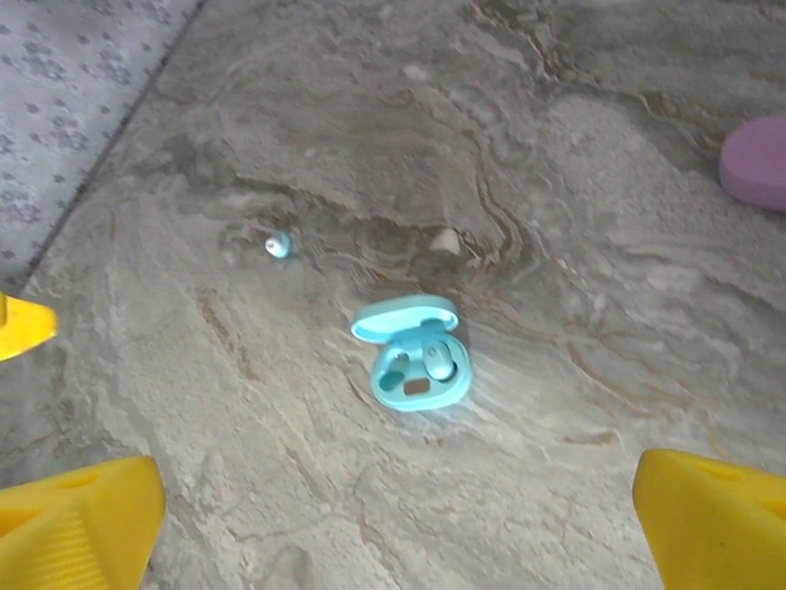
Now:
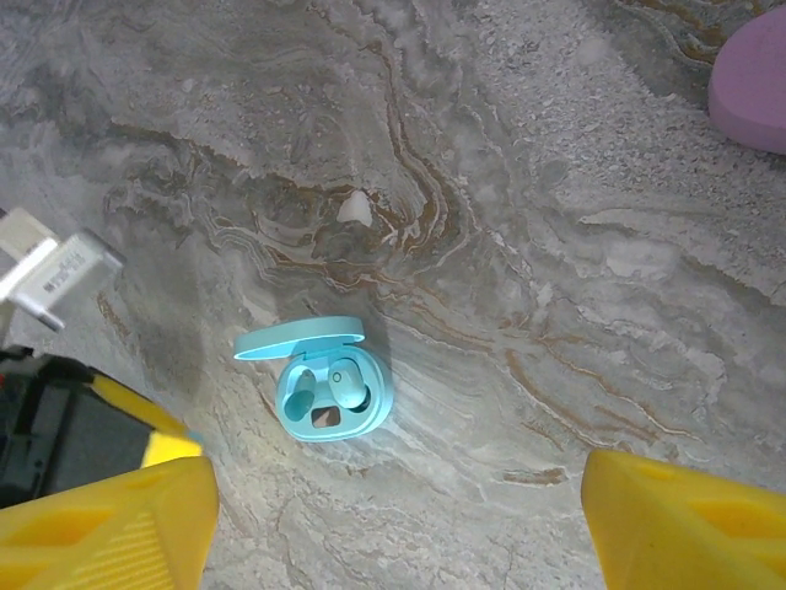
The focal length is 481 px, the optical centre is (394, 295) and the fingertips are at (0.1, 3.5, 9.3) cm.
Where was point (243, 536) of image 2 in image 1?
[320, 502]
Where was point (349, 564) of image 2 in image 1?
[421, 521]
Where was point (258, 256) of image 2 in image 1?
[358, 275]
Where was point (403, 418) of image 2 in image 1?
[478, 397]
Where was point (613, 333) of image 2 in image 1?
[654, 329]
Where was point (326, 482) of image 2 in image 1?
[404, 451]
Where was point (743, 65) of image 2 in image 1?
[741, 148]
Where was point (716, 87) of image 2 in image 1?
[726, 163]
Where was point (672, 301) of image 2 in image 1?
[698, 307]
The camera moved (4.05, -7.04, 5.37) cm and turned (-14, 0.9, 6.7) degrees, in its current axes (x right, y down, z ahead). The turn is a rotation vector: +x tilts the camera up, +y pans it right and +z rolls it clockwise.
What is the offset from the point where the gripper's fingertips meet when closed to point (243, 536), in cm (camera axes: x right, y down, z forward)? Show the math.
Same point in image 1: (320, 502)
Lens distortion: small
Without the rotation = (320, 502) rotated by (14, -0.9, -6.7) degrees = (334, 381)
Disparity in y = 381 - 536 = -155 px
Pixels from centre = 381 - 295 = 86 px
Depth = (focal length · move down - pixels from centre · move ahead) / disparity = (481 · (-7.04) - 86 · 5.37) / (-155) = (-3386.24 - 461.82) / (-155) = -3848.06 / (-155) = 24.8 cm
Right of the camera ≈ -7.9 cm
Down from the camera ≈ 12.6 cm
Offset = (right, down, depth) - fingertips = (-7.9, 12.6, 24.8) - (0.1, 3.5, 9.3) = (-8.0, 9.1, 15.5) cm
Would the fingertips close on that exact spot? no
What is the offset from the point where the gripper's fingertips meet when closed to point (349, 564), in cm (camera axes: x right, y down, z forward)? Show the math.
Same point in image 1: (421, 521)
Lens distortion: small
Without the rotation = (421, 521) rotated by (14, -0.9, -6.7) degrees = (429, 386)
Disparity in y = 386 - 564 = -178 px
Pixels from centre = 386 - 295 = 91 px
Depth = (focal length · move down - pixels from centre · move ahead) / disparity = (481 · (-7.04) - 91 · 5.37) / (-178) = (-3386.24 - 488.67) / (-178) = -3874.91 / (-178) = 21.8 cm
Right of the camera = (x - centre x) · depth / focal length = (349 - 394) · 21.8 / 481 = -2.0 cm
Down from the camera = (y - centre y) · depth / focal length = (564 - 295) · 21.8 / 481 = 12.2 cm
Offset = (right, down, depth) - fingertips = (-2.0, 12.2, 21.8) - (0.1, 3.5, 9.3) = (-2.1, 8.7, 12.5) cm
Would the fingertips close on that exact spot? no
